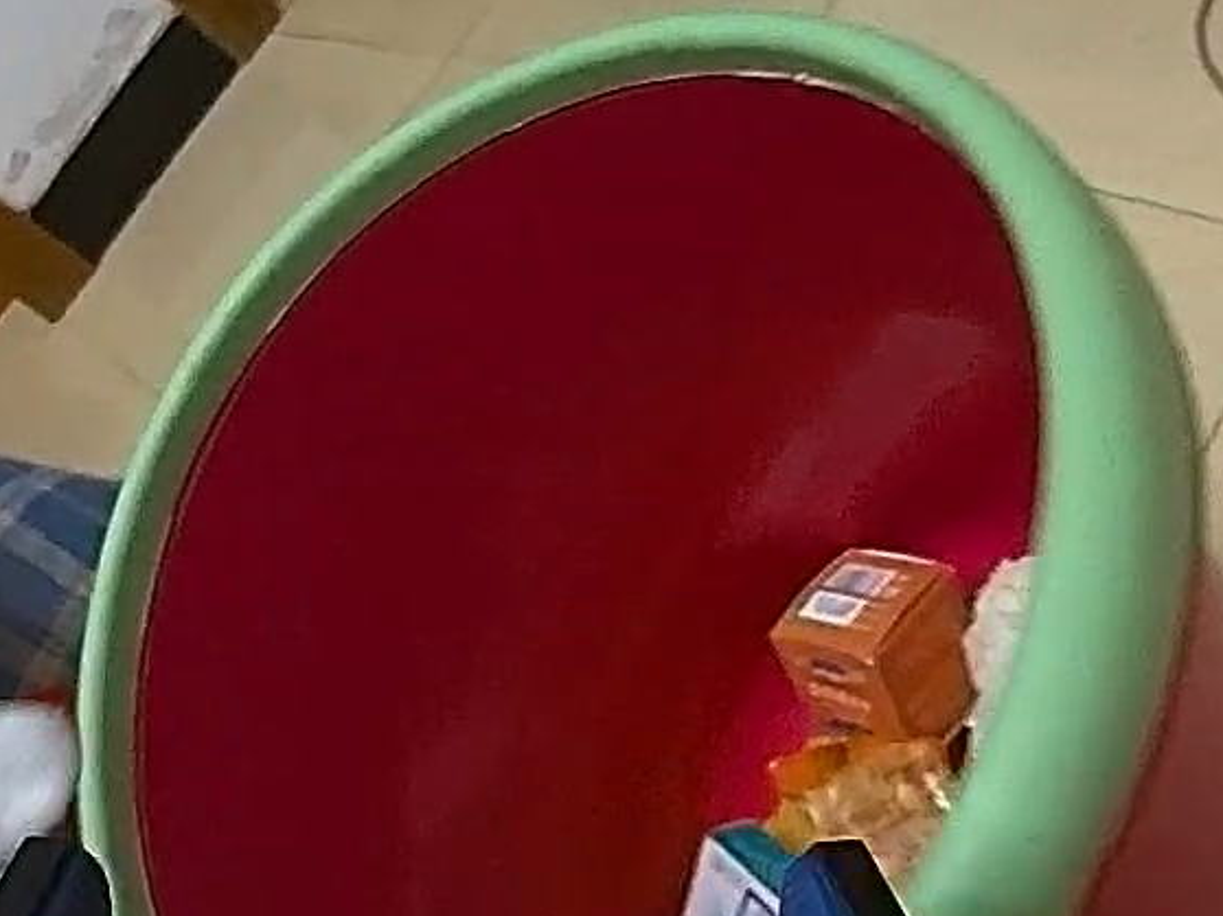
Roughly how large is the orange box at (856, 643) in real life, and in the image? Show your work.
Actual size ≈ 6.0 cm
Edges: (772, 643), (965, 643)
Size in pixels = 965 − 772 = 193 px
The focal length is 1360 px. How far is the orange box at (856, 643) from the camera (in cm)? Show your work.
Depth = focal length × actual size / size in pixels = 1360 × 6.0 / 193 = 42.3 cm
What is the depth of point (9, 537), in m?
0.465
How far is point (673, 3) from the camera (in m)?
1.244
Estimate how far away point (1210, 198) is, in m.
0.754
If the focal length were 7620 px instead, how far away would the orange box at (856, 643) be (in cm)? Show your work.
Depth = focal length × actual size / size in pixels = 7620 × 6.0 / 193 = 236.9 cm
